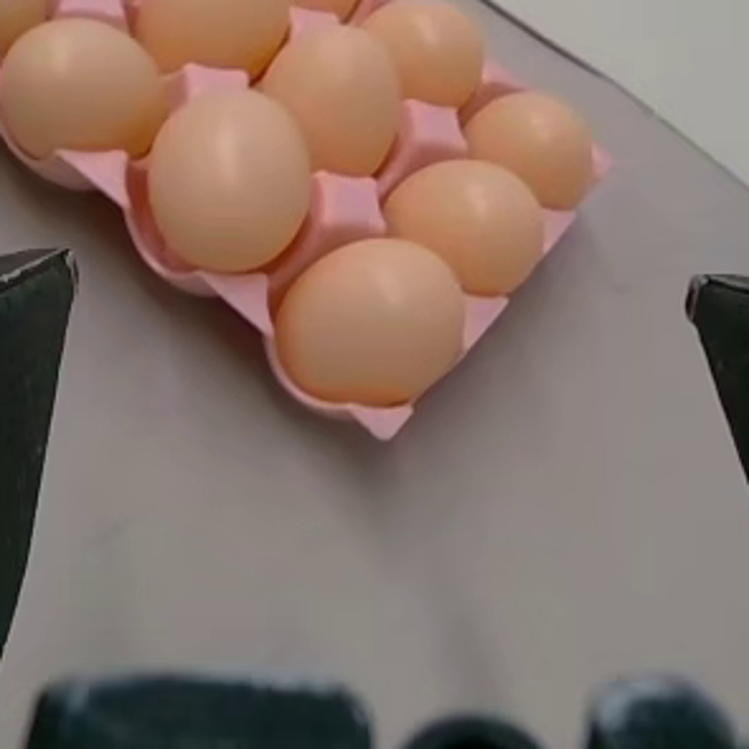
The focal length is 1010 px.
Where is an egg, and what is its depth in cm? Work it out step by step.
Position in the image: (369, 323)
Endpoints: (275, 322), (463, 322)
Span in the image = 463 - 275 = 188 px
Physical span ≈ 4.3 cm
Depth = focal length × physical span / span in the image = 1010 × 4.3 / 188 = 23.1 cm
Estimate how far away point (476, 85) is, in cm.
30.2
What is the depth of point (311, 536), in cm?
22.8
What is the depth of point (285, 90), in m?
0.267
